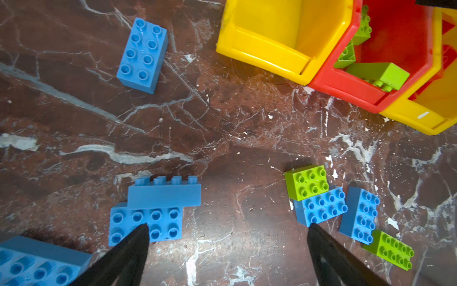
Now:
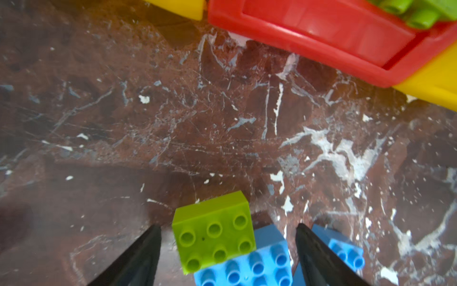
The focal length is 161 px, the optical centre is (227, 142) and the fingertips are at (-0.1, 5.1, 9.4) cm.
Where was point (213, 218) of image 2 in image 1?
[310, 171]
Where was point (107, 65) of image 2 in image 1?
[256, 101]
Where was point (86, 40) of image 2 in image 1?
[248, 90]
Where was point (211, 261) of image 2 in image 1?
[312, 193]
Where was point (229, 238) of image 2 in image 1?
[318, 181]
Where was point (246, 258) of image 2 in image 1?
[325, 195]
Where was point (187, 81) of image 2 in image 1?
[287, 109]
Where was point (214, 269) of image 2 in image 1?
[311, 199]
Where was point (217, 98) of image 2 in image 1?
[300, 117]
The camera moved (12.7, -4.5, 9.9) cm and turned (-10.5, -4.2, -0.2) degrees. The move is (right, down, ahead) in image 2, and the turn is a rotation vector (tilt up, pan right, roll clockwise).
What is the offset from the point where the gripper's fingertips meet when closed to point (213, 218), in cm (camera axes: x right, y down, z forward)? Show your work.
In image 1: (310, 171)
Lens distortion: small
Without the rotation = (310, 171) rotated by (10.5, 4.2, 0.2) degrees = (324, 142)
Parallax in x = 324 − 213 = 111 px
Pixels from centre = 324 − 227 = 97 px
Depth = (focal length × move right − pixels from centre × move ahead) / parallax = (161 × 12.7 − 97 × 9.9) / 111 = (2044.7 − 960.3) / 111 = 1084.4 / 111 = 9.8 cm
Right of the camera ≈ -0.8 cm
Down from the camera ≈ 4.3 cm
From the fingertips = (right, down, depth) − fingertips = (-0.8, 4.3, 9.8) − (-0.1, 5.1, 9.4) = (-0.7, -0.8, 0.4) cm
Between the fingers? maybe
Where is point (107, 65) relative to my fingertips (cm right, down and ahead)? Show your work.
In image 1: (256, 101)
Lens distortion: small
Without the rotation = (256, 101) rotated by (10.5, 4.2, 0.2) degrees = (271, 67)
Parallax in x = 271 − 107 = 164 px
Pixels from centre = 271 − 227 = 44 px
Depth = (focal length × move right − pixels from centre × move ahead) / parallax = (161 × 12.7 − 44 × 9.9) / 164 = (2044.7 − 435.6) / 164 = 1609.1 / 164 = 9.8 cm
Right of the camera ≈ -7.3 cm
Down from the camera ≈ -4.4 cm
From the fingertips = (right, down, depth) − fingertips = (-7.3, -4.4, 9.8) − (-0.1, 5.1, 9.4) = (-7.2, -9.5, 0.4) cm
Between the fingers? no
